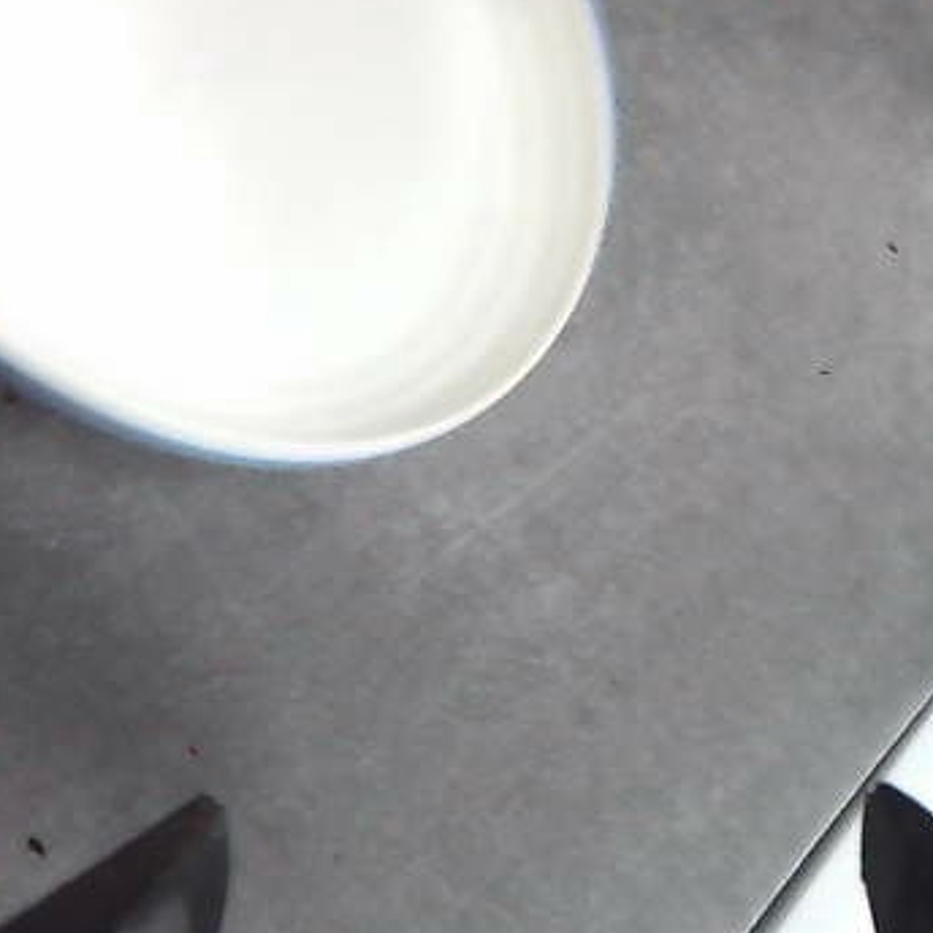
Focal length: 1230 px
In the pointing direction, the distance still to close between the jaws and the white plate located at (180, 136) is 9.4 inches.
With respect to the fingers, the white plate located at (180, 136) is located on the left.
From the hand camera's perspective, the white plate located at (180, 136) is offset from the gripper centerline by 2.1 inches up.
